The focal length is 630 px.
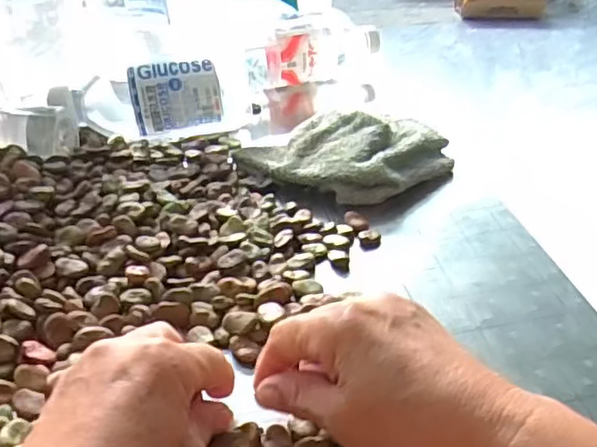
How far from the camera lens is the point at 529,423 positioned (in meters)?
0.236

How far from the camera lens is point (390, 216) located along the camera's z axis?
1.621ft

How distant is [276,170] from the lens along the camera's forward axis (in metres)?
0.504

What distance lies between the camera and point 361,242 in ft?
1.476

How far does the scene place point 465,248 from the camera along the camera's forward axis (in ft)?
1.450

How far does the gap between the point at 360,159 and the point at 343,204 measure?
38 millimetres

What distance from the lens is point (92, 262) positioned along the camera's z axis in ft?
1.333

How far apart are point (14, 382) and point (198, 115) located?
0.283 m

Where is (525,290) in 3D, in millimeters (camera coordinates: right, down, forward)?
(145, 43, 399)

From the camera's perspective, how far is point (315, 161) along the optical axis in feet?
1.640

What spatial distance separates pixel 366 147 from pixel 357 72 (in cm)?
22.9

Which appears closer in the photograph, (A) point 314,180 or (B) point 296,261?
(B) point 296,261

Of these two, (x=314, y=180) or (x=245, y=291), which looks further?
(x=314, y=180)

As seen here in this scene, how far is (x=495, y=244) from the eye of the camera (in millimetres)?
443

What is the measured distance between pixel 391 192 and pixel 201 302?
17.7 centimetres

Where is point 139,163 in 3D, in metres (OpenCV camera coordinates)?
(-0.132, -0.050, 0.537)

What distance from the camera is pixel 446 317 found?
0.381m

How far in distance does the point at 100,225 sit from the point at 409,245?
215 millimetres

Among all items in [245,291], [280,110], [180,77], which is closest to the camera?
[245,291]

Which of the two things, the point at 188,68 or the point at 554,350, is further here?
the point at 188,68

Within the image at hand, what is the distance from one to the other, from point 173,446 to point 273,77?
47.2 cm

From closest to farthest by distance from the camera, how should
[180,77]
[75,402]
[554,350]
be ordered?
[75,402] → [554,350] → [180,77]

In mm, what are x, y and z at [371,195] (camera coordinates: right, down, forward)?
(56, -22, 484)
